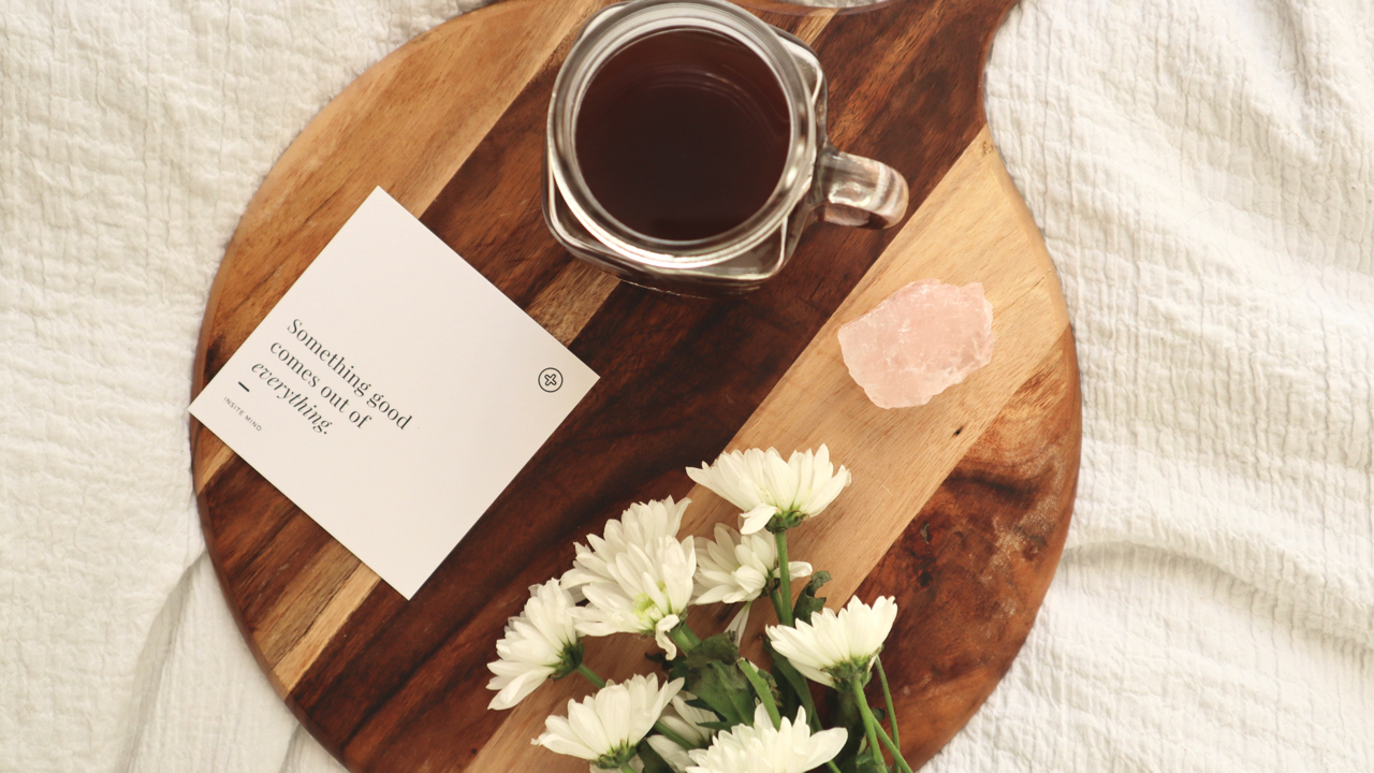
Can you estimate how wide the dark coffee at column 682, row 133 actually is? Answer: Approximately 61 mm.
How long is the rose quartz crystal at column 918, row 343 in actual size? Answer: It measures roughly 51 mm.
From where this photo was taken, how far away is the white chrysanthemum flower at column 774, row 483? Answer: Somewhere near 311 mm.
